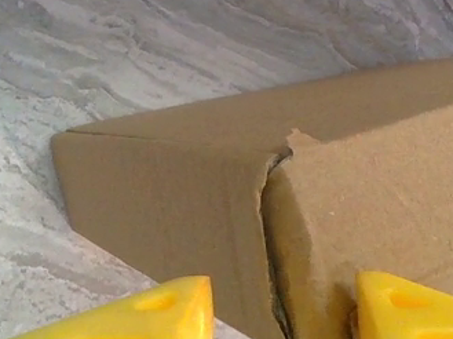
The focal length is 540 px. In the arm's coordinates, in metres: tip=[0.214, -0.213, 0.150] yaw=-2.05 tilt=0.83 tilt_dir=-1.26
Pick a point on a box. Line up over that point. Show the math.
Box: at (438, 172)
Where the gripper would land: (262, 299)
Gap right in the picture ≈ 0.039 m
Gap up in the picture ≈ 0.022 m
Picture right, in the arm's axes = (cos(yaw), sin(yaw)) = (cos(-2.05), sin(-2.05)) = (-0.461, -0.887)
Picture up, in the arm's axes = (-sin(yaw), cos(yaw)) = (0.887, -0.461)
Move = gap right × picture right + gap up × picture up = 0.039 × (-0.461, -0.887) + 0.022 × (0.887, -0.461) = (0.002, -0.045) m
Target = tip + move = (0.214, -0.213) + (0.002, -0.045) = (0.216, -0.258) m
Length of the move = √(0.002² + (-0.045)²) = 0.045 m
Lined up before moving (within 0.02 m)? 0.045 ≥ 0.02, so no
